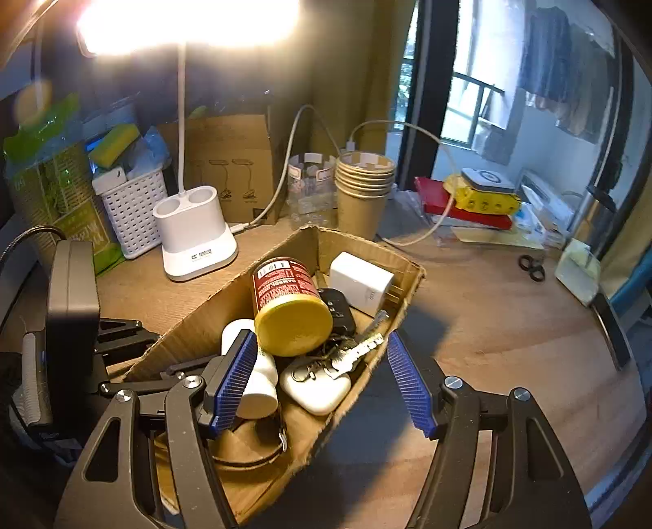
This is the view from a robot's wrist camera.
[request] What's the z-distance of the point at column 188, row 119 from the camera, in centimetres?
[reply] approximately 23.6 cm
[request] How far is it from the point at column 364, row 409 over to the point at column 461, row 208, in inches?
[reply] approximately 13.1 in
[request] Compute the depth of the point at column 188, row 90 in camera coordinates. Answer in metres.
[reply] approximately 0.286 m
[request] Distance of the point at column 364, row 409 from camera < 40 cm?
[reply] yes
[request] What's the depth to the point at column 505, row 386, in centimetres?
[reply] approximately 18.7 cm
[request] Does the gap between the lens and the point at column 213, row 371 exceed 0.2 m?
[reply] no
